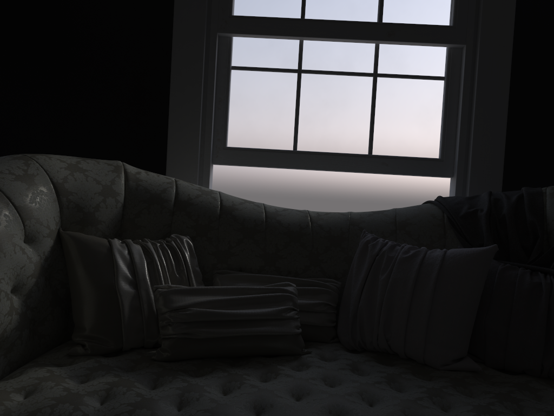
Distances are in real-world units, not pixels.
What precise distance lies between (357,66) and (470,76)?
615 millimetres

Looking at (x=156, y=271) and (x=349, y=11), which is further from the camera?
(x=349, y=11)

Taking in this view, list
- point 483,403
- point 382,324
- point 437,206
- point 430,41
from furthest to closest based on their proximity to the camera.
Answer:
point 430,41 → point 437,206 → point 382,324 → point 483,403

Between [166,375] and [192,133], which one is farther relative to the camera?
[192,133]

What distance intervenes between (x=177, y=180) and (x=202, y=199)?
7.3 inches

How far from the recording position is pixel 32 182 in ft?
5.65

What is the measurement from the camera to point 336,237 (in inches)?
83.8

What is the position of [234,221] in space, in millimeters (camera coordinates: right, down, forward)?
(-188, 16, 2125)

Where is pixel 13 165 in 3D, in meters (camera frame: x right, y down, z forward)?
(-0.95, -0.19, 1.73)

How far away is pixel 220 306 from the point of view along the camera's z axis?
1.65 m

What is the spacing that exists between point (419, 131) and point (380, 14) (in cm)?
68

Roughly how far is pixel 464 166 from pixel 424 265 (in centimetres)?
111

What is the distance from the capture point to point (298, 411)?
1266 mm

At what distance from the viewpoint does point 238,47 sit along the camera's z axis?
2730 mm

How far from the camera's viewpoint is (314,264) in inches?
81.9

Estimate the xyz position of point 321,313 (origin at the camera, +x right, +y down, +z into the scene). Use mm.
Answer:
(173, 375, 1883)

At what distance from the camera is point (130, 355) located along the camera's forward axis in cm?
160

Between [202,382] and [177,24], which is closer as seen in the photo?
[202,382]

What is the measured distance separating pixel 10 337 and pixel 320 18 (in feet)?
7.09

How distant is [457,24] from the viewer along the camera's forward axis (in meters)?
2.61

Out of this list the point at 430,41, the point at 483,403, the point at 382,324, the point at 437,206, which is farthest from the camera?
the point at 430,41

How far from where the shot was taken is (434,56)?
2697 mm

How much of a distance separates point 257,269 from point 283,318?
1.34ft
